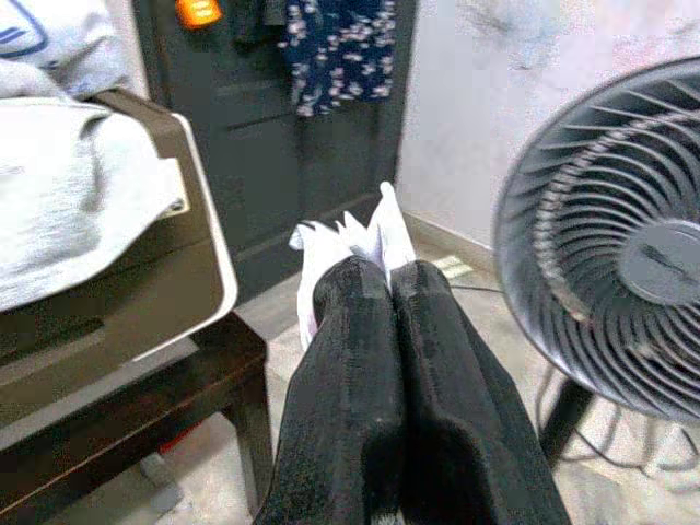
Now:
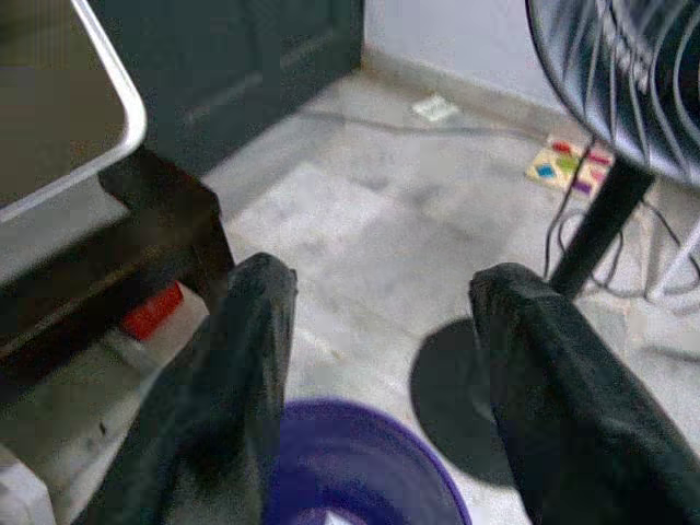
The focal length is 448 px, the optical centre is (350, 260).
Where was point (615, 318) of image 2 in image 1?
[611, 488]
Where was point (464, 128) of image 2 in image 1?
[475, 287]
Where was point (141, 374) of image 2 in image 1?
[157, 487]
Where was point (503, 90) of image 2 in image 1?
hidden
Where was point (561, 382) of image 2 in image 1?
on the gripper
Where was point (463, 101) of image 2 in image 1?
[476, 263]
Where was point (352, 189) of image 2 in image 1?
hidden
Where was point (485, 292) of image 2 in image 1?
on the gripper
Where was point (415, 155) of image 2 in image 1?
hidden
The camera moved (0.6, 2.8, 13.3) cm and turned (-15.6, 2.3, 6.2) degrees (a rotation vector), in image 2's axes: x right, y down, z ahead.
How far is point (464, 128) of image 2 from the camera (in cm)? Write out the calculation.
Same point in image 1: (475, 287)
Lens distortion: small
Corrected for the turn = (475, 287) rotated by (15.6, -2.3, -6.2) degrees = (454, 151)
Parallax in y = 151 - 128 = 23 px
Pixels from centre = 151 - 260 = -109 px
Depth = (focal length * move down - pixels from centre * move ahead) / parallax = (448 * 2.8 - (-109) * 13.3) / 23 = (1254.4 - (-1449.7)) / 23 = 2704.1 / 23 = 117.6 cm
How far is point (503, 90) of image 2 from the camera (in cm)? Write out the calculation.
Same point in image 1: hidden, so can't triangulate
Depth by eye: about 118.4 cm
